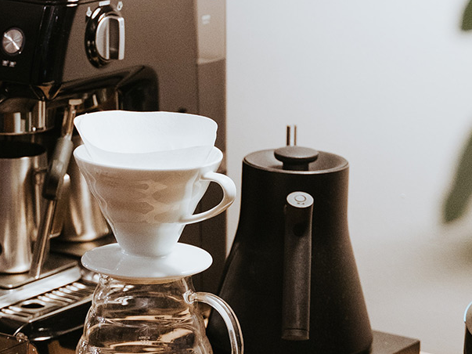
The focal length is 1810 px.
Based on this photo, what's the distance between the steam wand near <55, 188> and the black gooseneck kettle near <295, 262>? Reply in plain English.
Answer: About 0.22 m.
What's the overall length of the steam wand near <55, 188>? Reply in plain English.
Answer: I make the steam wand near <55, 188> about 0.15 m.
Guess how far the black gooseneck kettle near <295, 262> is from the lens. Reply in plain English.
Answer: Approximately 1.42 m.
